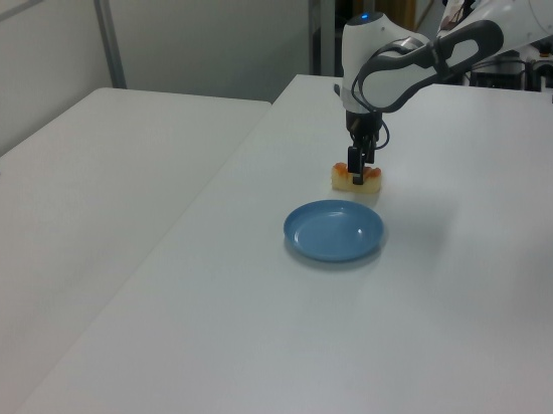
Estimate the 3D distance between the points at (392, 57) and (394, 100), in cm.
7.4
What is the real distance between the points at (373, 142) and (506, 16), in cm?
43.3
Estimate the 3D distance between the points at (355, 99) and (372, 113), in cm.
5.5
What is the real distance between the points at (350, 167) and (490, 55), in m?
0.385
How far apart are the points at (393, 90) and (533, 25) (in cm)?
23.4
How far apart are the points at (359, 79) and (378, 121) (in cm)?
17.1
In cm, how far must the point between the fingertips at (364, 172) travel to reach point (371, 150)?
5.3
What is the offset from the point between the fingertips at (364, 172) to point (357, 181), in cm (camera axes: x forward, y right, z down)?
-4.2, -2.3, 2.4
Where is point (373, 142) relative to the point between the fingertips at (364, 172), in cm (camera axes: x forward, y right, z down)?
-3.4, 1.4, -6.2
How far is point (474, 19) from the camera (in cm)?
96.7
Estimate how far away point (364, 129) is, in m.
1.258
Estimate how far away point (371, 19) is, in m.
1.126
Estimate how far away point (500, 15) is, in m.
0.948
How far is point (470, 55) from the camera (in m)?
0.981
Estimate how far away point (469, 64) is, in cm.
99.2
